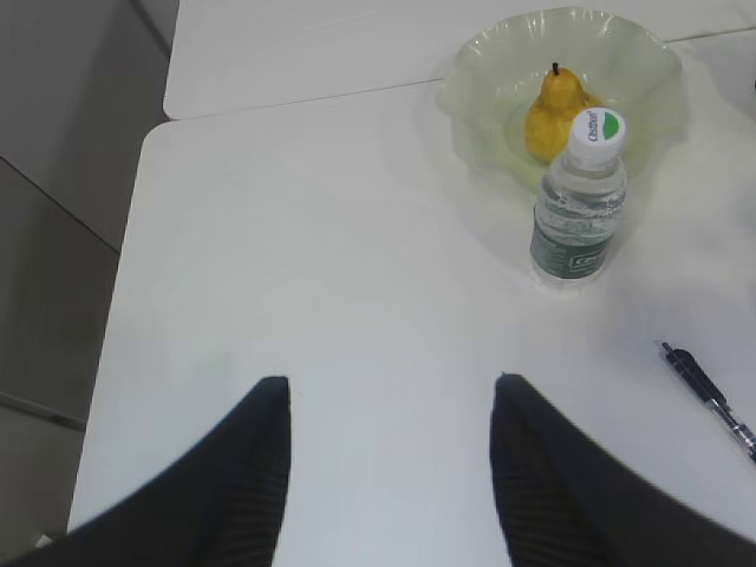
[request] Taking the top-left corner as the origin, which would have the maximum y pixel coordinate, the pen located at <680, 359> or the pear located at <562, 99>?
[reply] the pen
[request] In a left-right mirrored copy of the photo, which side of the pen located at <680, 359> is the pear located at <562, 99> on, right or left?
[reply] right
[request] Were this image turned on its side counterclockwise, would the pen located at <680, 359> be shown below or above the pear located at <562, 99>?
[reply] above
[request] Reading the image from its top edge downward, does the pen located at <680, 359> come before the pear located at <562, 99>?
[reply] no
